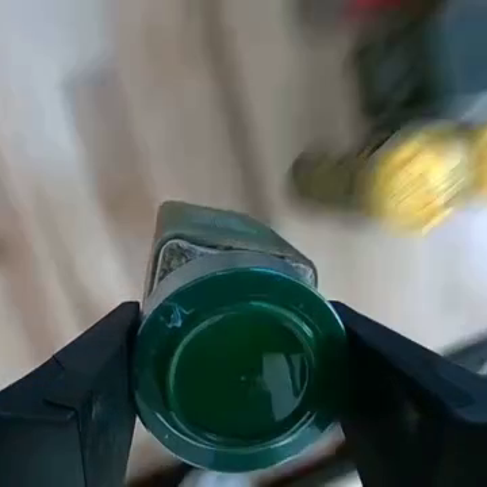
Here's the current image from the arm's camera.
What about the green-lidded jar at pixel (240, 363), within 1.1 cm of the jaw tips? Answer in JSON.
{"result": false}
